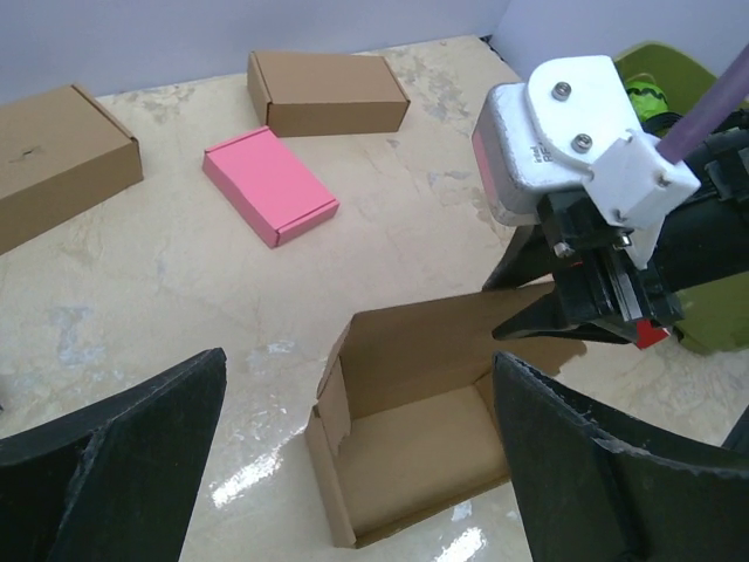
Prompt: what's the forward distance to the cardboard seen at 259,175 from the fingertips along the gripper's axis
(Unit: inches)
Response: 12.7 inches

Prompt: Left or right: where is the cardboard seen at 259,175 relative to the jaws?
Response: Left

